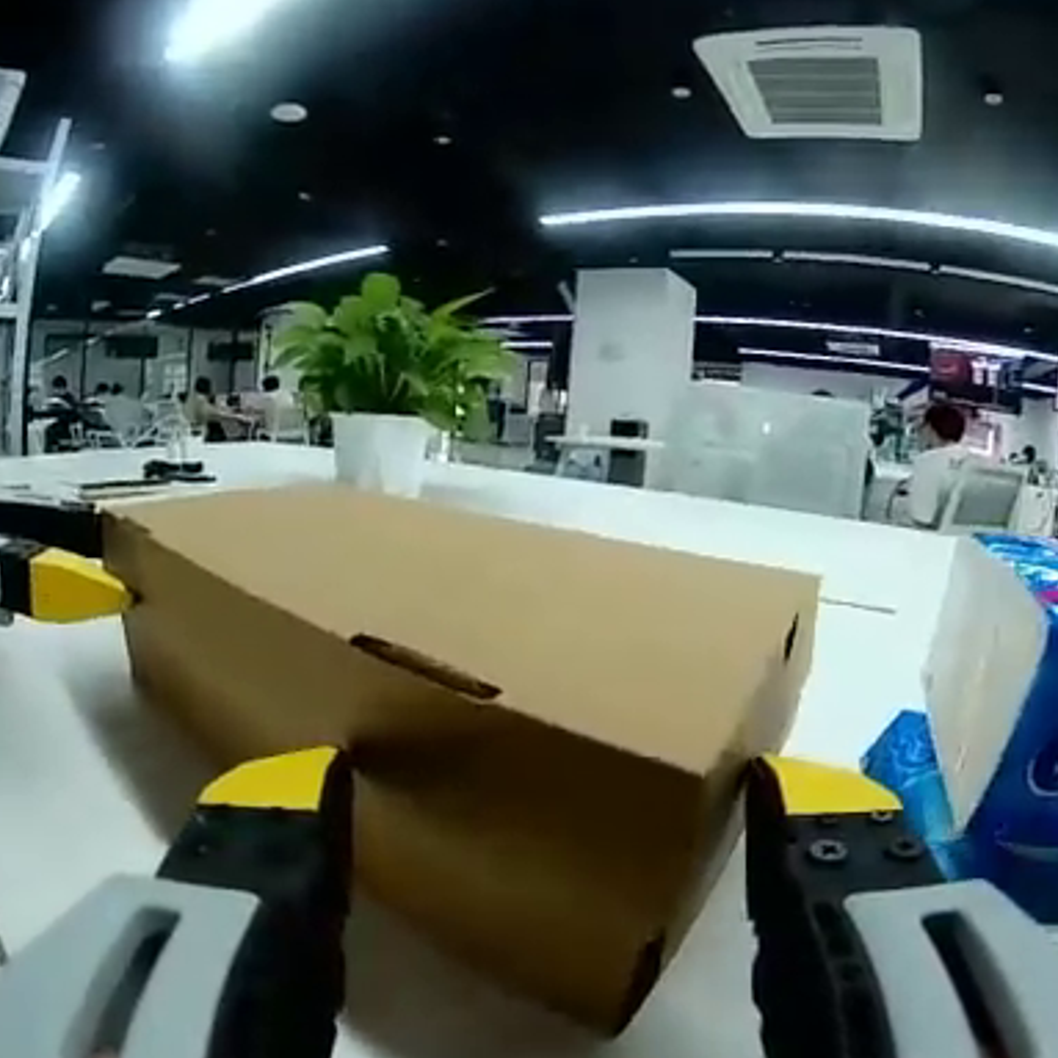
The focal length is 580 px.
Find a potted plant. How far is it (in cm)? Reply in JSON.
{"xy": [393, 368], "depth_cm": 78.4}
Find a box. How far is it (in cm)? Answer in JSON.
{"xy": [553, 700], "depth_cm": 9.7}
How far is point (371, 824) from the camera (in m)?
0.13
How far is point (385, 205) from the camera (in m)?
4.02
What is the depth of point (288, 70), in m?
2.15
